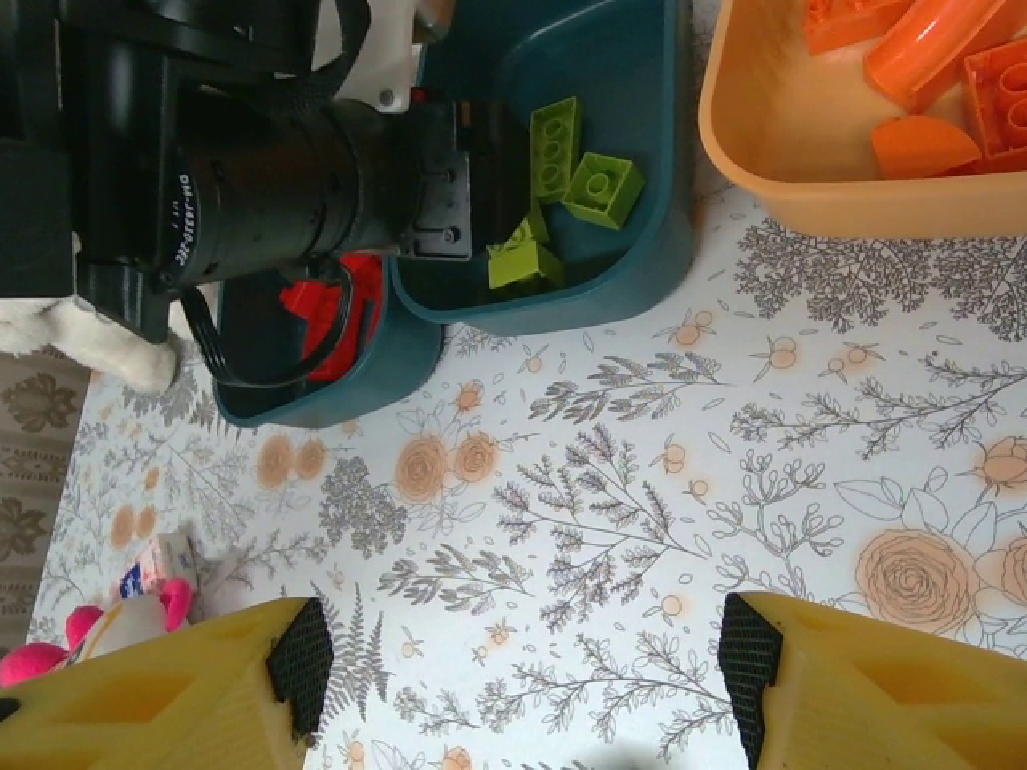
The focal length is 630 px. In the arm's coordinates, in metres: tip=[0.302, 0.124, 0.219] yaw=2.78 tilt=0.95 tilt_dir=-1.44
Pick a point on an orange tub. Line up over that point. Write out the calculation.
Orange tub: at (790, 119)
Going straight down, the gripper lands at: (802, 615)
Error right in the image ≈ 0.036 m
Error up in the image ≈ 0.231 m
Image right, in the arm's axes = (cos(yaw), sin(yaw)) = (cos(2.78), sin(2.78)) = (-0.935, 0.354)
Image up, in the arm's axes = (-sin(yaw), cos(yaw)) = (-0.354, -0.935)
Move = error right × image right + error up × image up = 0.036 × (-0.935, 0.354) + 0.231 × (-0.354, -0.935) = (-0.115, -0.203) m
Target = tip + move = (0.302, 0.124) + (-0.115, -0.203) = (0.187, -0.079) m
Distance to move = √((-0.115)² + (-0.203)²) = 0.233 m
Lined up before moving (within 0.02 m)? 0.233 ≥ 0.02, so no
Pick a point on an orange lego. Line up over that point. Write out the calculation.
Orange lego: at (836, 24)
Going straight down, the gripper lands at: (802, 615)
Error right in the image ≈ 0.065 m
Error up in the image ≈ 0.262 m
Image right, in the arm's axes = (cos(yaw), sin(yaw)) = (cos(2.78), sin(2.78)) = (-0.935, 0.354)
Image up, in the arm's axes = (-sin(yaw), cos(yaw)) = (-0.354, -0.935)
Move = error right × image right + error up × image up = 0.065 × (-0.935, 0.354) + 0.262 × (-0.354, -0.935) = (-0.154, -0.222) m
Target = tip + move = (0.302, 0.124) + (-0.154, -0.222) = (0.148, -0.098) m
Distance to move = √((-0.154)² + (-0.222)²) = 0.270 m
Lined up before moving (within 0.02 m)? 0.270 ≥ 0.02, so no
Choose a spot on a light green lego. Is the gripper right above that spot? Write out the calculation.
Light green lego: at (607, 183)
Going straight down, the gripper lands at: (802, 615)
Error right in the image ≈ -0.055 m
Error up in the image ≈ 0.219 m
Image right, in the arm's axes = (cos(yaw), sin(yaw)) = (cos(2.78), sin(2.78)) = (-0.935, 0.354)
Image up, in the arm's axes = (-sin(yaw), cos(yaw)) = (-0.354, -0.935)
Move = error right × image right + error up × image up = -0.055 × (-0.935, 0.354) + 0.219 × (-0.354, -0.935) = (-0.026, -0.224) m
Target = tip + move = (0.302, 0.124) + (-0.026, -0.224) = (0.276, -0.100) m
Distance to move = √((-0.026)² + (-0.224)²) = 0.226 m
Lined up (within 0.02 m)? 0.226 ≥ 0.02, so no
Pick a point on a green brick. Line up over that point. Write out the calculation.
Green brick: at (522, 271)
Going straight down, the gripper lands at: (802, 615)
Error right in the image ≈ -0.105 m
Error up in the image ≈ 0.177 m
Image right, in the arm's axes = (cos(yaw), sin(yaw)) = (cos(2.78), sin(2.78)) = (-0.935, 0.354)
Image up, in the arm's axes = (-sin(yaw), cos(yaw)) = (-0.354, -0.935)
Move = error right × image right + error up × image up = -0.105 × (-0.935, 0.354) + 0.177 × (-0.354, -0.935) = (0.036, -0.203) m
Target = tip + move = (0.302, 0.124) + (0.036, -0.203) = (0.338, -0.079) m
Distance to move = √(0.036² + (-0.203)²) = 0.206 m
Lined up before moving (within 0.02 m)? 0.206 ≥ 0.02, so no
